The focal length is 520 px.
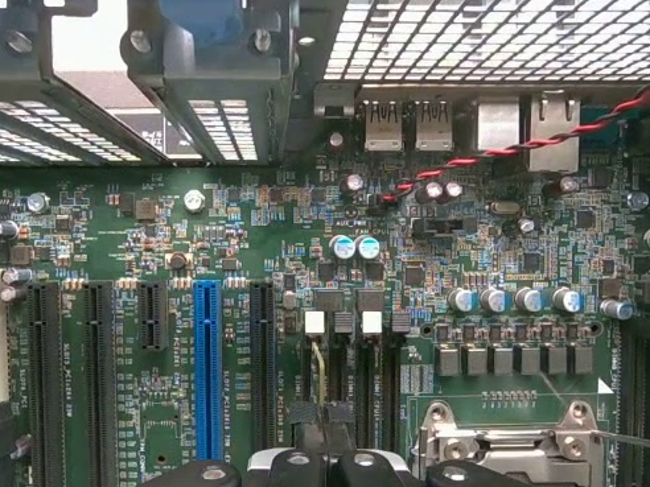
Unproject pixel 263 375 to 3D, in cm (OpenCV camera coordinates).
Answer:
(-2.4, 5.1, 19.7)

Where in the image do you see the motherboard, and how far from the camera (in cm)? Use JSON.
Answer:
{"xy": [262, 263], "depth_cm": 20.0}

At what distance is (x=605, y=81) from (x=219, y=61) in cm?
14.0

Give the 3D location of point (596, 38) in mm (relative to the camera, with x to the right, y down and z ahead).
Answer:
(68, -51, 136)

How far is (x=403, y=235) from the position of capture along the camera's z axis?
20.5cm

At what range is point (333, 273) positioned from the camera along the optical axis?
0.202 m

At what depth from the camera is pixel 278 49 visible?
3.56 inches

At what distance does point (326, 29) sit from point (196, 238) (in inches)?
4.00

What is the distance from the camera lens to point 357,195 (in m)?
0.203

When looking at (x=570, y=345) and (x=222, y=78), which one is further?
(x=570, y=345)

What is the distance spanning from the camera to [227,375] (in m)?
0.199

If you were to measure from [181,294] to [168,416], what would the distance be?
0.048 metres

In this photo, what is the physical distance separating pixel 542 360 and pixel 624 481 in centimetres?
6.2

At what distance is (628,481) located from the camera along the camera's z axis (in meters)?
0.214

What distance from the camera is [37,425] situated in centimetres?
18.7

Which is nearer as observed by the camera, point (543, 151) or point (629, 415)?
point (543, 151)

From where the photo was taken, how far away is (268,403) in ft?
0.651

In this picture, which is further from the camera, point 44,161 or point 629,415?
point 629,415
